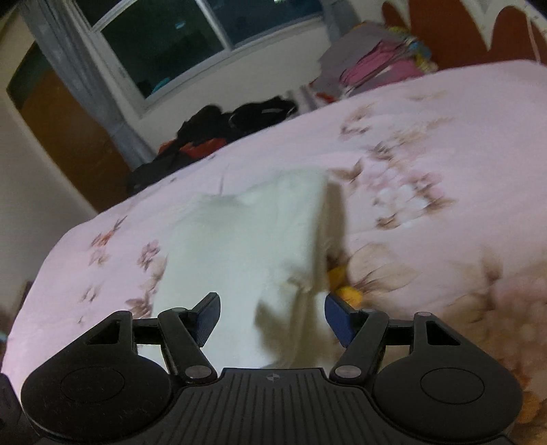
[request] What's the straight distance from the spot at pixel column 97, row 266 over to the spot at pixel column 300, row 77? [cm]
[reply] 177.7
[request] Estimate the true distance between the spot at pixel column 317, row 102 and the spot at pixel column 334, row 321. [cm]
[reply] 138.1
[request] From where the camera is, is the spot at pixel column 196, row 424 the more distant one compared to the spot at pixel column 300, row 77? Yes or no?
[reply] no
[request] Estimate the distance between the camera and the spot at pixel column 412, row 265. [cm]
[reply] 19.5
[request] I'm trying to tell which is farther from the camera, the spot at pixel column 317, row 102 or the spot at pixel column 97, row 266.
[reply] spot at pixel column 317, row 102
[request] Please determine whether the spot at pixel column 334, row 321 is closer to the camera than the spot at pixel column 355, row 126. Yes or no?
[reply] yes
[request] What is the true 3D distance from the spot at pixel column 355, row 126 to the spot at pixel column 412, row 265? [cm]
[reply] 26.9
